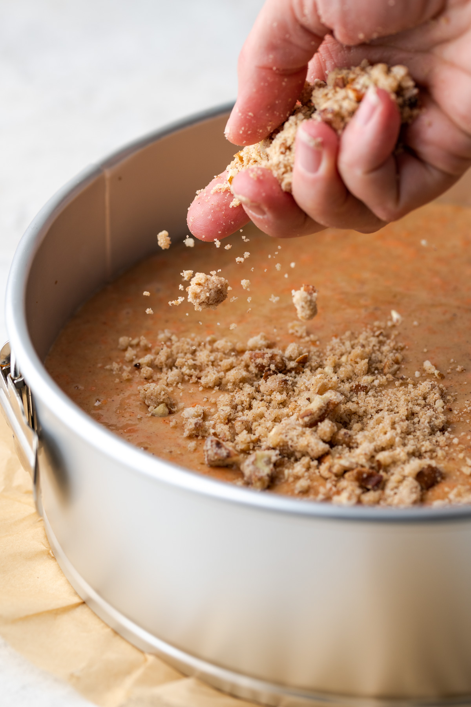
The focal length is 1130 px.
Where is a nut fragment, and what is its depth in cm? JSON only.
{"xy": [320, 408], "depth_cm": 39.3}
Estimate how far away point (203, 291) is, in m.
0.415
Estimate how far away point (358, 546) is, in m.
0.329
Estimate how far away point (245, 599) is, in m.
0.353
